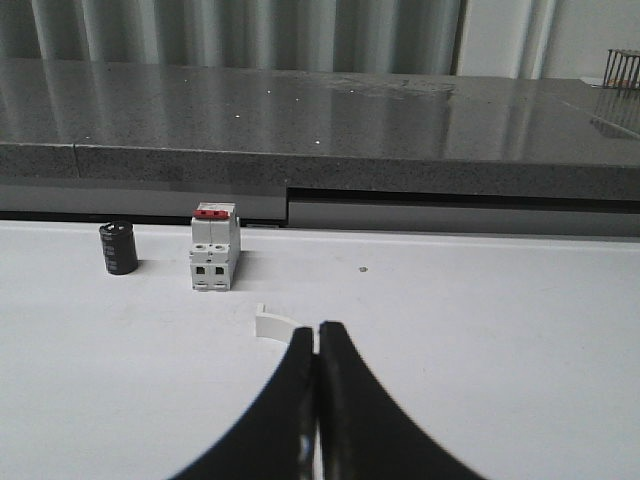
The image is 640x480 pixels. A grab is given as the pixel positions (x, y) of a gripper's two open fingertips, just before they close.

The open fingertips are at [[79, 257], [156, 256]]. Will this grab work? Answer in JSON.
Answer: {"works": true}

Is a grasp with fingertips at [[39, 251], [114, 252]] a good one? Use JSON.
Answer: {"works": false, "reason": "finger_hits_object"}

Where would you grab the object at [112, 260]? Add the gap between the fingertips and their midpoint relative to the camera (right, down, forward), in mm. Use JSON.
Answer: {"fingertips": [[92, 259], [147, 250]], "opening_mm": 51, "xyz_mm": [-194, 26, 489]}

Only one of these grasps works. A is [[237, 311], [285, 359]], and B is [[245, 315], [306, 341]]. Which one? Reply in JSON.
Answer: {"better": "B", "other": "slips"}

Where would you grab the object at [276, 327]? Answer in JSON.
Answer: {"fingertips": [[238, 345], [297, 317]]}

